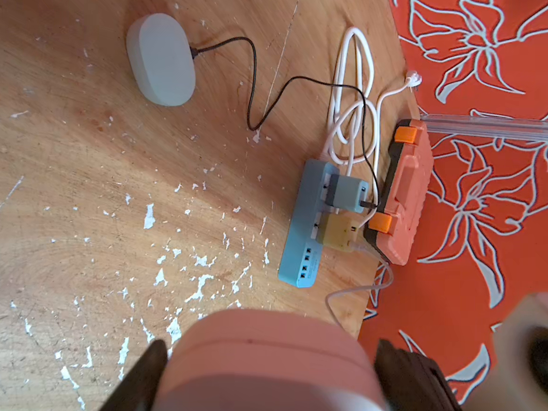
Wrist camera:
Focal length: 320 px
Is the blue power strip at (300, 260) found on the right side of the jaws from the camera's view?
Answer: Yes.
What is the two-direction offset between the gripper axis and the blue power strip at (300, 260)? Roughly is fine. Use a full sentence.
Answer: The in-plane displacement from the gripper axis to the blue power strip at (300, 260) amounts to 0.04 metres to the right and 0.18 metres down.
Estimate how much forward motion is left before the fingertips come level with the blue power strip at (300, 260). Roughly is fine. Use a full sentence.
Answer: Measured along the approach axis, the fingertips are short of the blue power strip at (300, 260) by 0.25 metres.
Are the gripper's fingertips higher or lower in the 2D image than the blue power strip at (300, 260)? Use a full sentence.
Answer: In the 2D image, the gripper's fingertips appear lower than the blue power strip at (300, 260).
